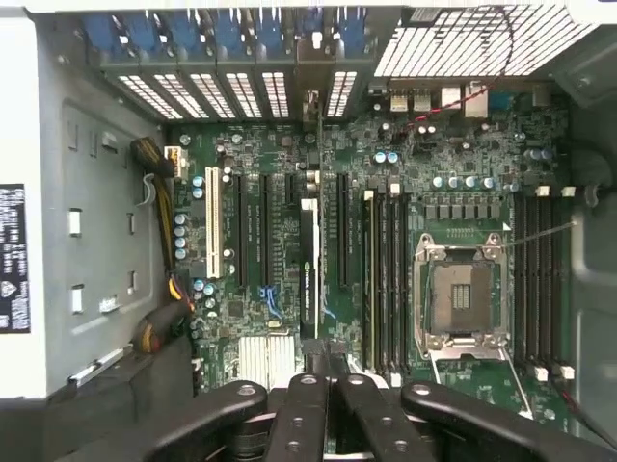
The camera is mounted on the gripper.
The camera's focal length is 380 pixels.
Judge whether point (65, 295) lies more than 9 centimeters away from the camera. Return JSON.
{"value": true}

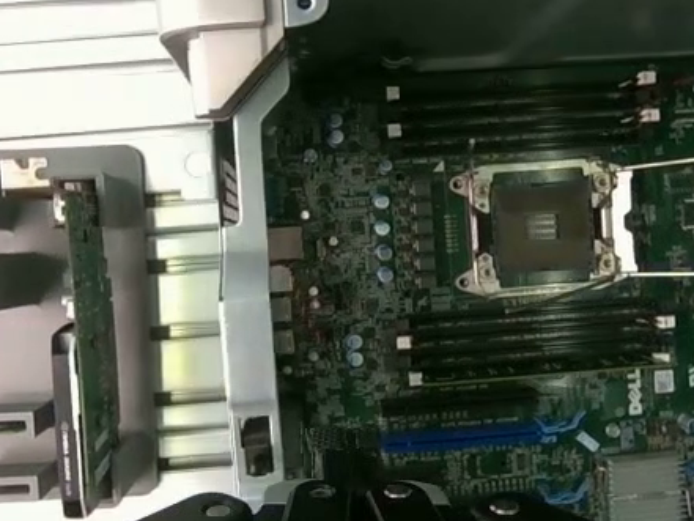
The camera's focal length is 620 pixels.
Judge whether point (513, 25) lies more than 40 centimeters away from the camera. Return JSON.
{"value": false}

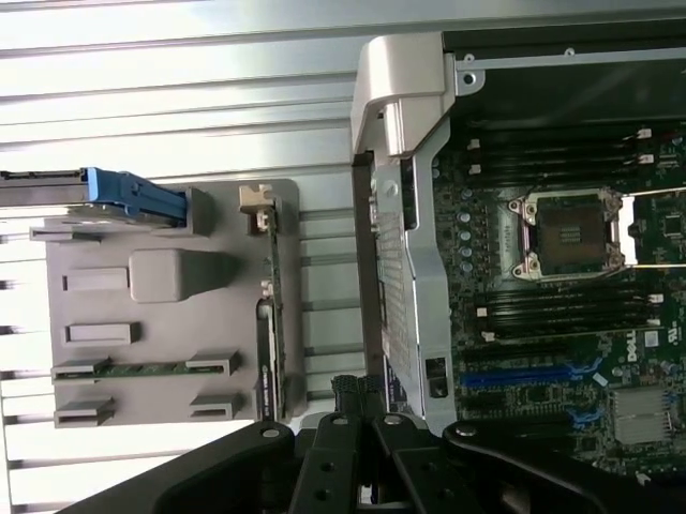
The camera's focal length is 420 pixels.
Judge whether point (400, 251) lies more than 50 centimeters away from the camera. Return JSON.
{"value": false}

